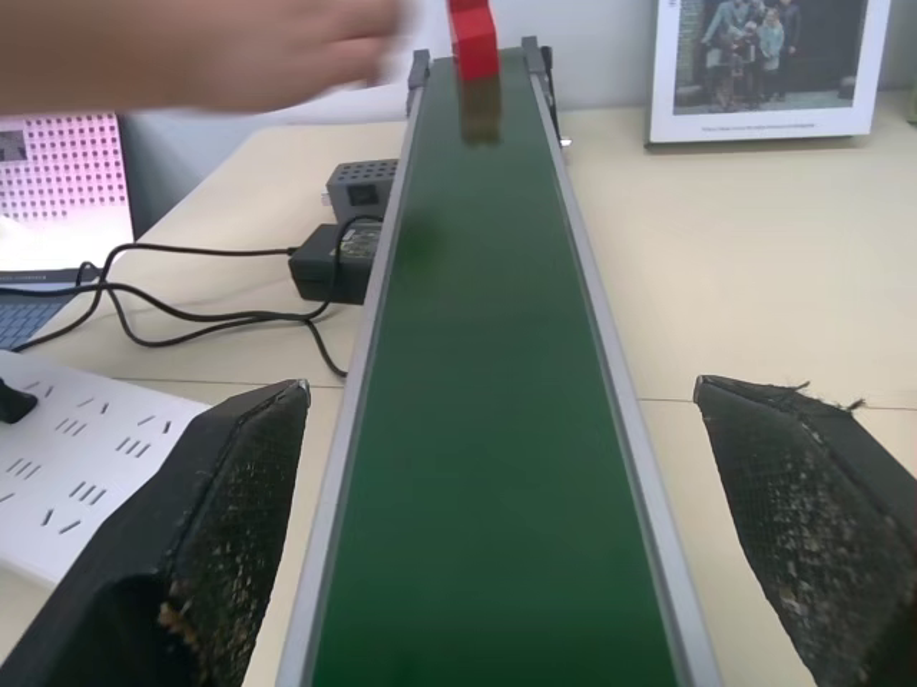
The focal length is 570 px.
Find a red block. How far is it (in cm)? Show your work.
Location: (473, 25)
Endpoints: (453, 46), (497, 40)
Size in pixels = sqrt((497 - 453)^2 + (46 - 40)^2) = 44 px
Real size ≈ 3.7 cm
Distance = focal length * real size / size in pixels = 570 * 3.7 / 44 = 47.9 cm
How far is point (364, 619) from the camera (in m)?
0.14
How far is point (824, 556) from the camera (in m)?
0.07
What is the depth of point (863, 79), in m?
0.43
